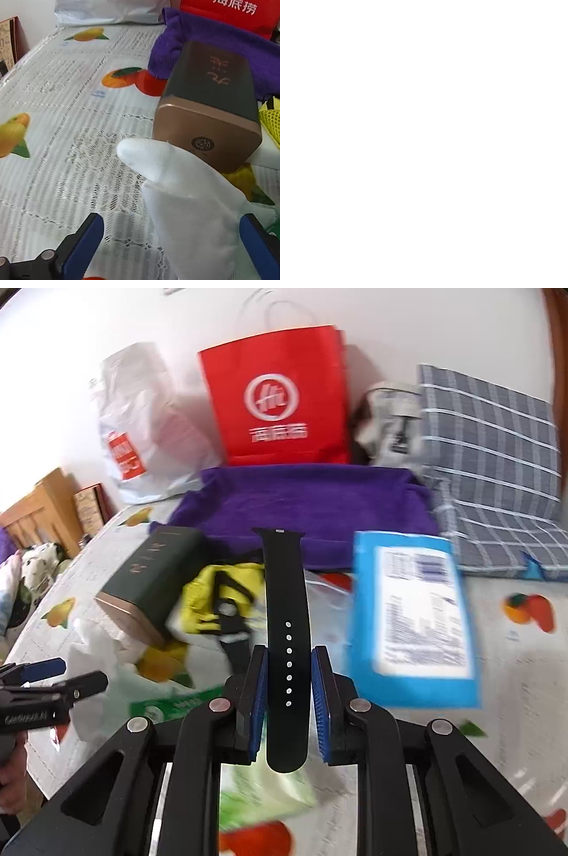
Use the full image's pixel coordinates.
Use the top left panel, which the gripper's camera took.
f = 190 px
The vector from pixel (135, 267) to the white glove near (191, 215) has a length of 0.063 m.
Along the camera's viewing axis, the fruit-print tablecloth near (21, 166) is 0.160 m out.
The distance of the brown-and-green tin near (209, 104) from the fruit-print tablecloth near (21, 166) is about 0.176 m.
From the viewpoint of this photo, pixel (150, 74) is 0.237 m away.
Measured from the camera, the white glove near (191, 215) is 0.094 m away.
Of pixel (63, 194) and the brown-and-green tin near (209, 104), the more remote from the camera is pixel (63, 194).
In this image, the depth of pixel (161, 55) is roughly 0.213 m.
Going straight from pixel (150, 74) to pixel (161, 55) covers 0.032 m.
